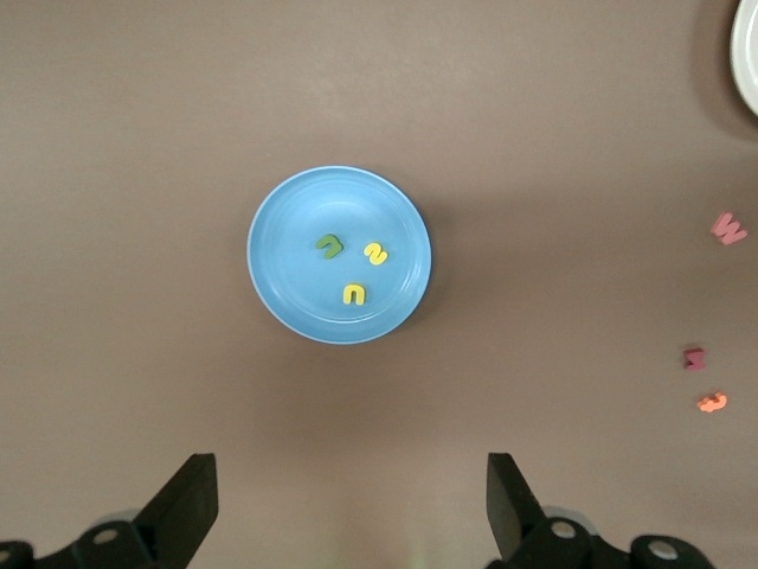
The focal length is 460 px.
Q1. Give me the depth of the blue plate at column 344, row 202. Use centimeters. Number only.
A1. 49.3

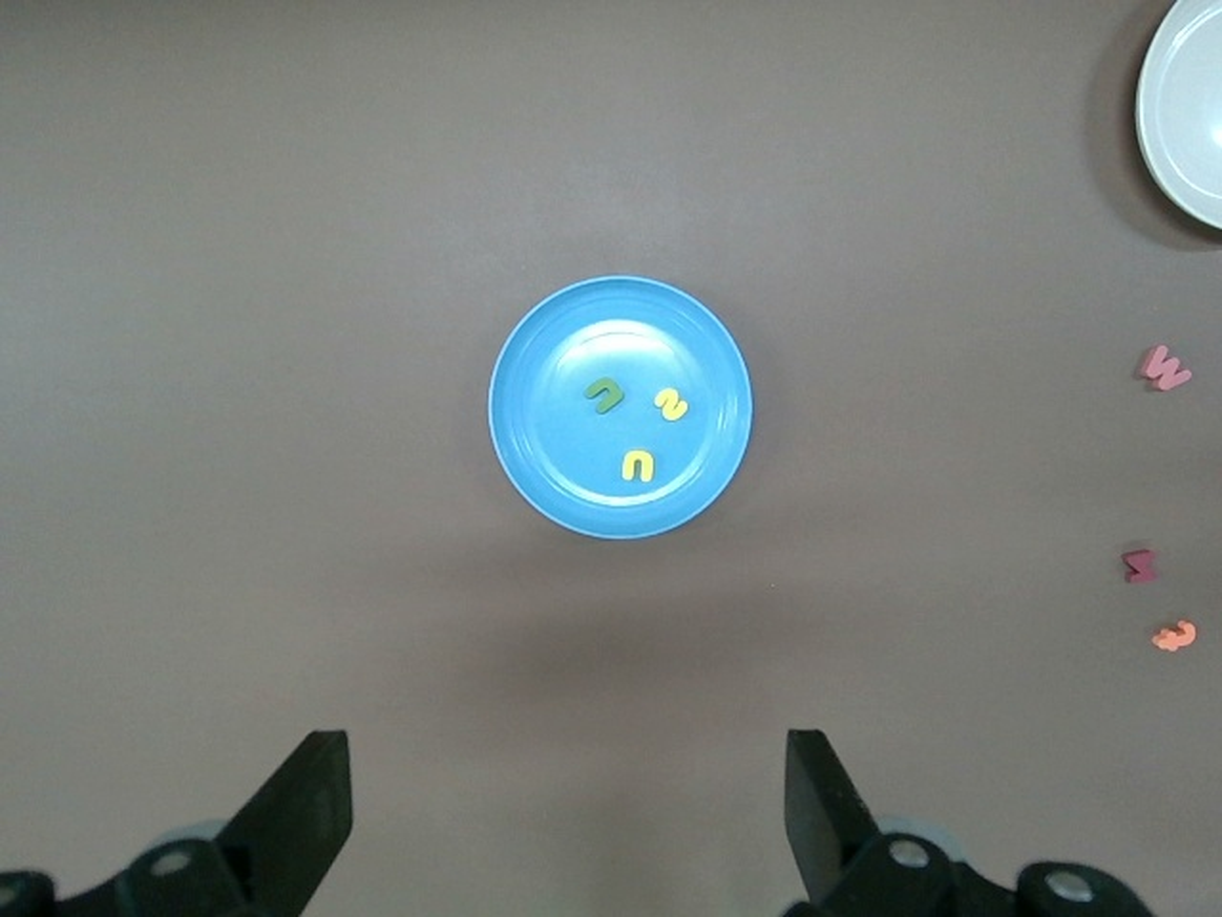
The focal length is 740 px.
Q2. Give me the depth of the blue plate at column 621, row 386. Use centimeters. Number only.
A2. 57.1

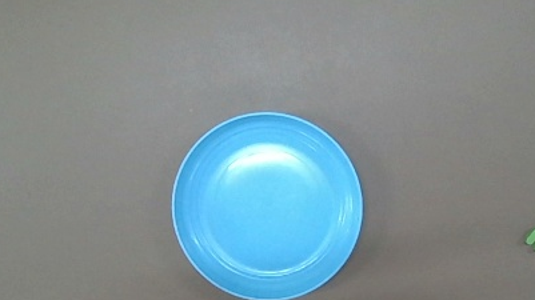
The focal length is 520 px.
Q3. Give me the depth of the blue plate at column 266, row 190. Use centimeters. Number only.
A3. 55.0

